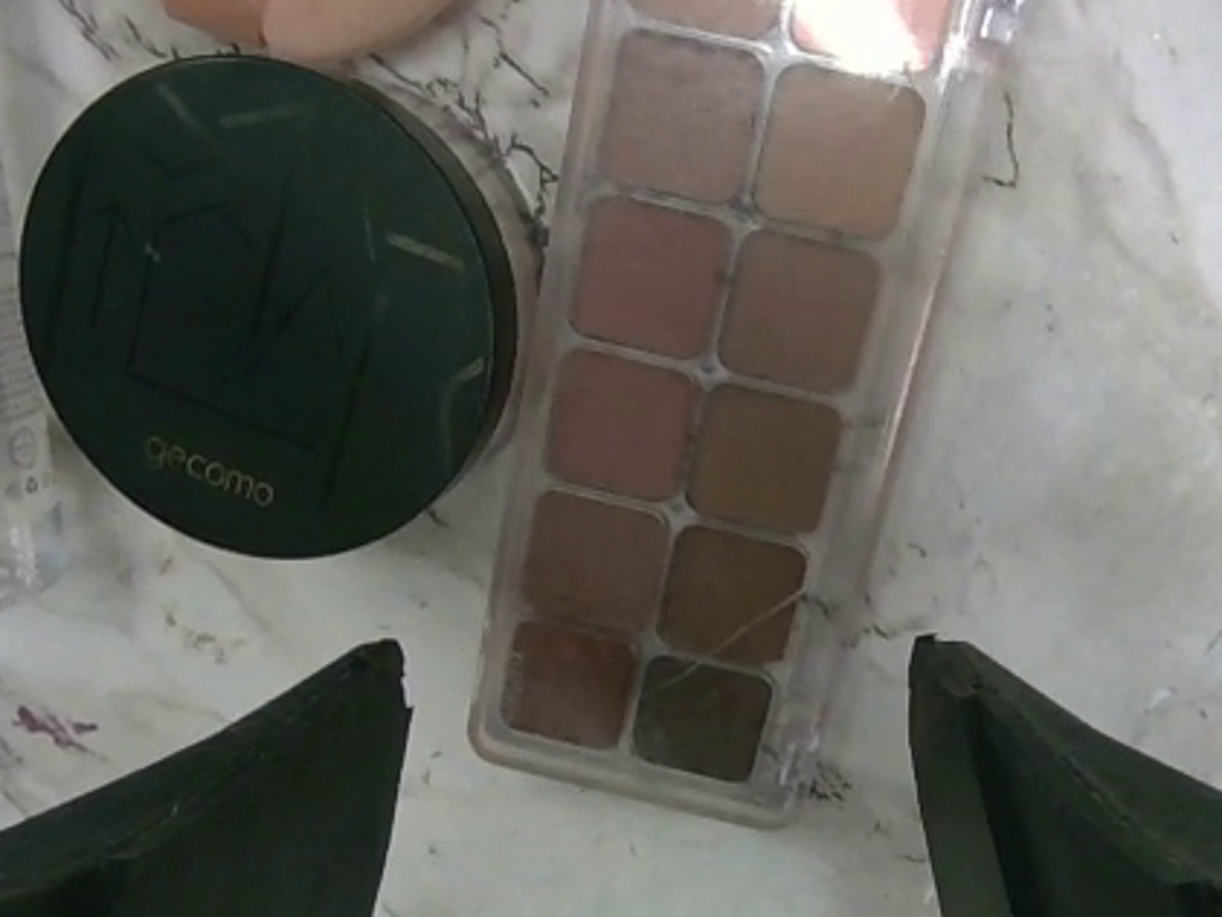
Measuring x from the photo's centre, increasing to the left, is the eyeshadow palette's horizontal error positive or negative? Negative.
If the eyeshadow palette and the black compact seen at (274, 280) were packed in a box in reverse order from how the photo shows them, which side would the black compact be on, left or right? Right.
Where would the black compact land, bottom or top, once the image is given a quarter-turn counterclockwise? Bottom.
